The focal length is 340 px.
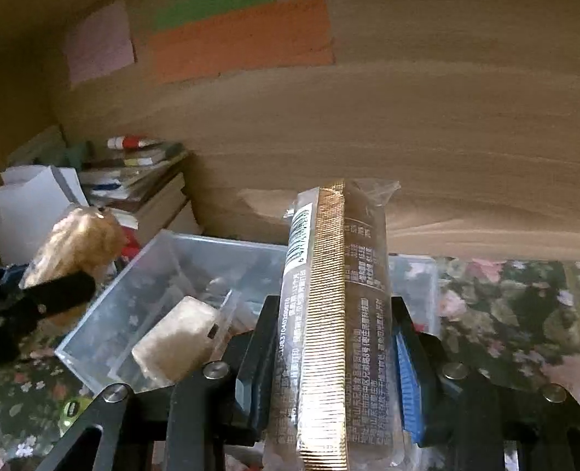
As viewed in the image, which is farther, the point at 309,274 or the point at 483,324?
the point at 483,324

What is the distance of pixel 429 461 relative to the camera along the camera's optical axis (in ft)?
0.56

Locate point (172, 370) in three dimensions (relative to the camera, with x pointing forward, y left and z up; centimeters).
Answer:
(22.3, 8.8, -9.8)

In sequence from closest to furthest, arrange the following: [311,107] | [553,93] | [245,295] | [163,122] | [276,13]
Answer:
1. [553,93]
2. [276,13]
3. [311,107]
4. [245,295]
5. [163,122]

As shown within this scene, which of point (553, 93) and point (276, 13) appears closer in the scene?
point (553, 93)

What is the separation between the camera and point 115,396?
0.07 m

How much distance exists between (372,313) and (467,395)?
0.125ft

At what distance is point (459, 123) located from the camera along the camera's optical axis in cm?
25.3

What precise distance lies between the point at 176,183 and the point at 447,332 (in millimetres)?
330

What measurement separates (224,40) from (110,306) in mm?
264

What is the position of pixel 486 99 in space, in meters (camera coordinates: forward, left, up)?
(0.231, -0.162, 0.114)

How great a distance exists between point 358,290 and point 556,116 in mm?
261

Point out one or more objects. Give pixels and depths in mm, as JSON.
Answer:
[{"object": "long brown-and-gold biscuit pack", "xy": [336, 344], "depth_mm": 85}, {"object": "flowered cloth", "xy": [533, 317], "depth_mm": 241}]

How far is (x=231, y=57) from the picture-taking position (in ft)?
0.97

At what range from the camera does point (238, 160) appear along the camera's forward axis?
0.37 m

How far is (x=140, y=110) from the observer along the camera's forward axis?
374 mm

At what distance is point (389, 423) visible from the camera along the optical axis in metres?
0.07

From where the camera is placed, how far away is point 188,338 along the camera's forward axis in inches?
9.74
